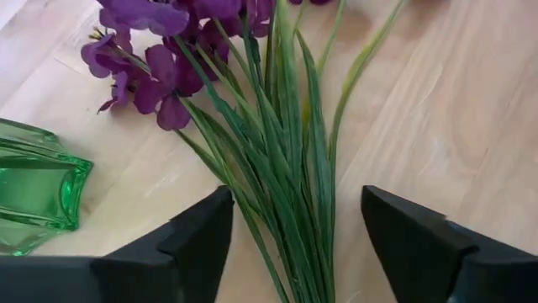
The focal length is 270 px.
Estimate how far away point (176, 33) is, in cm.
9.9
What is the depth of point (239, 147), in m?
0.122
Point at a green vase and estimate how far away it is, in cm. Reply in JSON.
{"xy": [38, 198], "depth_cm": 12.3}
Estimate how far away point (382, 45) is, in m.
0.135
